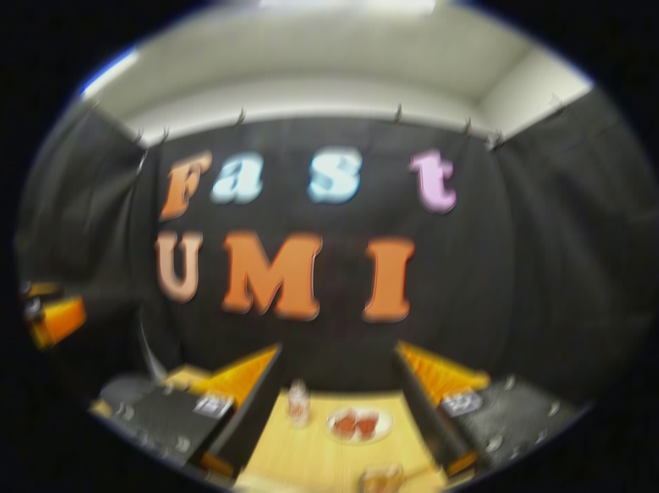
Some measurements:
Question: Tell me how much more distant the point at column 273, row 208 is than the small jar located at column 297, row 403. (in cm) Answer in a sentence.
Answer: The point at column 273, row 208 is more remote from the camera than the small jar located at column 297, row 403 by 32.5 cm.

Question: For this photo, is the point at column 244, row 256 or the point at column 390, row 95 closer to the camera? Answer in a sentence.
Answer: Looking at the point at column 244, row 256 and the point at column 390, row 95, what sits nearer the lens is the point at column 244, row 256.

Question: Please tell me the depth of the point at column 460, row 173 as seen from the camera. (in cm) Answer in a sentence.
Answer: From the viewpoint of this photo, the point at column 460, row 173 is 76.6 cm away.

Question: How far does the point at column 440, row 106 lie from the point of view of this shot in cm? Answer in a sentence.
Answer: From the lens, the point at column 440, row 106 is about 110.6 cm away.

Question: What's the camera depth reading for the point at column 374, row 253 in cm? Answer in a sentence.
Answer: Seen from the camera, the point at column 374, row 253 lies at a depth of 73.0 cm.

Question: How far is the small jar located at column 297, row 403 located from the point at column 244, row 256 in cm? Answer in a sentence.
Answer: The distance separating the small jar located at column 297, row 403 and the point at column 244, row 256 is roughly 57.3 cm.

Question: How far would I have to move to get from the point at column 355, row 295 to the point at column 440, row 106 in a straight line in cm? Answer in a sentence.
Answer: distance from the point at column 355, row 295 to the point at column 440, row 106 is roughly 153.5 cm

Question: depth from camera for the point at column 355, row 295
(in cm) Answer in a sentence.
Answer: From the lens, the point at column 355, row 295 is about 71.7 cm away.

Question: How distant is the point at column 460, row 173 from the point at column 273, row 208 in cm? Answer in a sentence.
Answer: Measured in 3D, the distance from the point at column 273, row 208 to the point at column 460, row 173 is 77.7 cm.

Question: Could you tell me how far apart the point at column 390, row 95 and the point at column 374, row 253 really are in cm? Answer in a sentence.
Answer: The point at column 390, row 95 and the point at column 374, row 253 sit about 123.1 cm from each other.

